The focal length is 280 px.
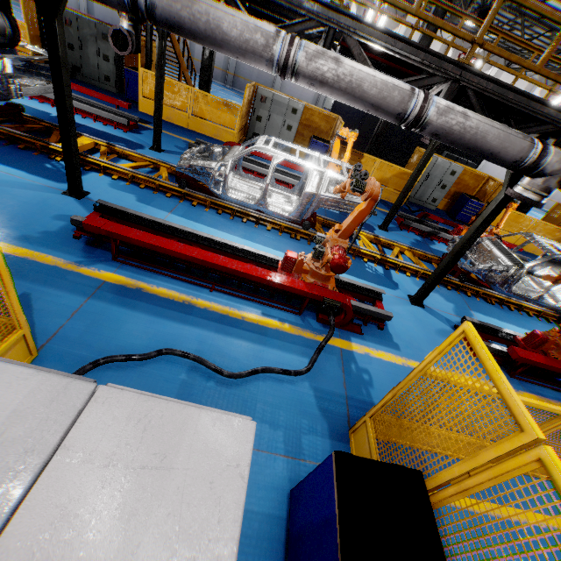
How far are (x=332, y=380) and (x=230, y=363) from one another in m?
1.60

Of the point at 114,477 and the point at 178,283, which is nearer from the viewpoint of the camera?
the point at 114,477

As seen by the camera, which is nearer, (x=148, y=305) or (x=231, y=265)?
(x=148, y=305)

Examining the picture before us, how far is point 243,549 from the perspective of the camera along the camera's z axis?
2.57m

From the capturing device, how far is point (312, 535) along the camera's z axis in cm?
220

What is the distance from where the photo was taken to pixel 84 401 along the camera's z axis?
1122mm

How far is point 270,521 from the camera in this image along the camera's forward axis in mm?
2783

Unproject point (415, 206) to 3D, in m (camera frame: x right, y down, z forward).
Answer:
(6.58, -3.62, 13.72)

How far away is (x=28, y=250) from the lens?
4379 mm

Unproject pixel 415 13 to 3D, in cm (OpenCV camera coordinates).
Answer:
(184, -365, 383)

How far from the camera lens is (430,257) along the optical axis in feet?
28.9

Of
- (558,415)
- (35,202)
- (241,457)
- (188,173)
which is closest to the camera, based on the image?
(241,457)

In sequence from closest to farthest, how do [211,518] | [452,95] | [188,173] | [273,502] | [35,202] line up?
[211,518] < [273,502] < [452,95] < [35,202] < [188,173]

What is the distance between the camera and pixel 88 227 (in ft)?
14.4

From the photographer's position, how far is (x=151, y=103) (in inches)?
446

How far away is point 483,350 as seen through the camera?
85.9 inches

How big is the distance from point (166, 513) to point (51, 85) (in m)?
9.91

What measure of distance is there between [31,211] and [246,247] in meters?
3.89

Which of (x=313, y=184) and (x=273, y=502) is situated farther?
(x=313, y=184)

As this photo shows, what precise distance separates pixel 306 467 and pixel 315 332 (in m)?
2.15

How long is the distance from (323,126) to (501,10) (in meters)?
13.3

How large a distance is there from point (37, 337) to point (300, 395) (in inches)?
134

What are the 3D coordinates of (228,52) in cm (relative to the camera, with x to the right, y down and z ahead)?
(-72, -314, 385)
